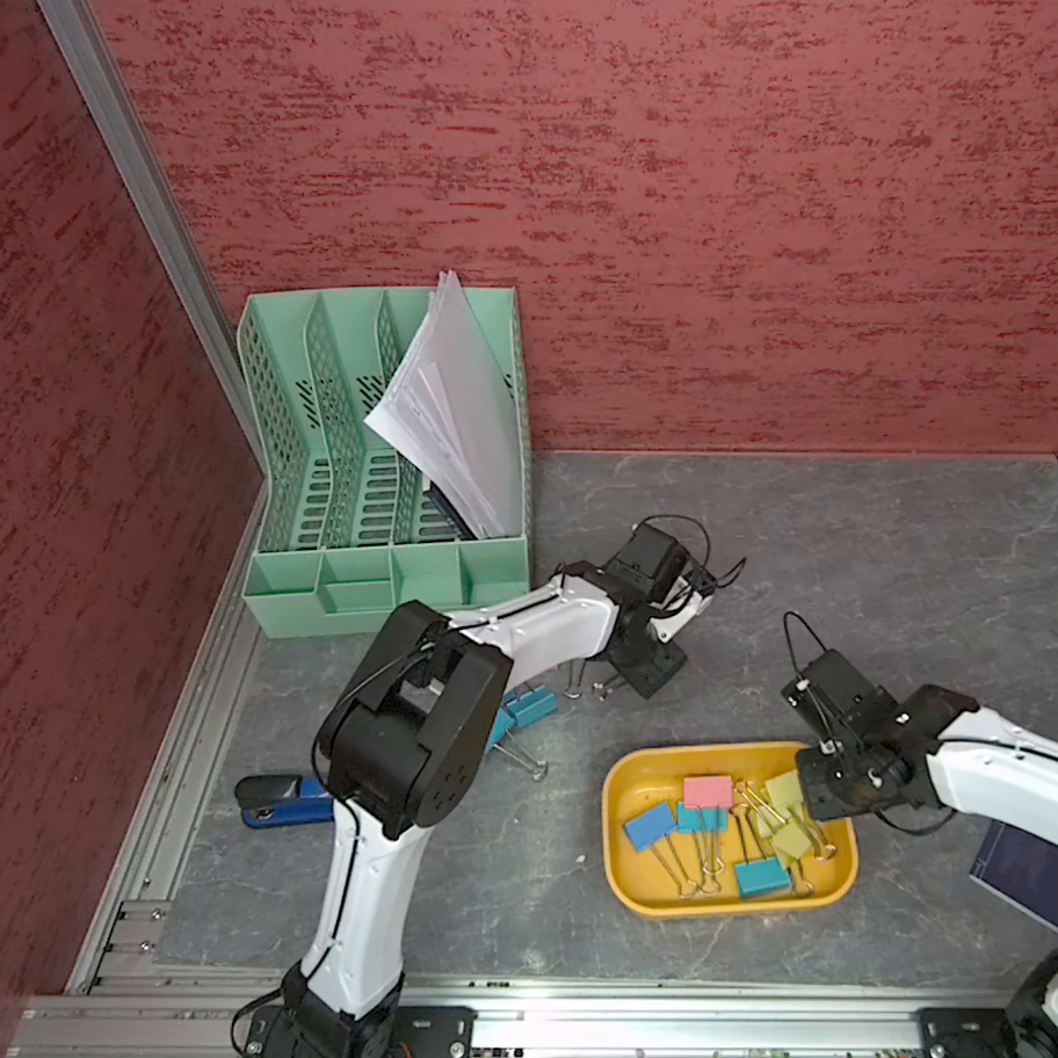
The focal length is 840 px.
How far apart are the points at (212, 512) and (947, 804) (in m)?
0.960
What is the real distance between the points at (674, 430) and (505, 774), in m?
0.561
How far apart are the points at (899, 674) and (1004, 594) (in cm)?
20.0
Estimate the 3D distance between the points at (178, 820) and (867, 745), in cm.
74.6
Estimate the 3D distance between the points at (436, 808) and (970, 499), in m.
0.905
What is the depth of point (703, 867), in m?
0.853
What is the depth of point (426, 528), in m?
1.142
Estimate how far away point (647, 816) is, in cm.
87.6
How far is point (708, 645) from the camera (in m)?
1.036
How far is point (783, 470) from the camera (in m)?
1.228
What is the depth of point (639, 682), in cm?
90.4
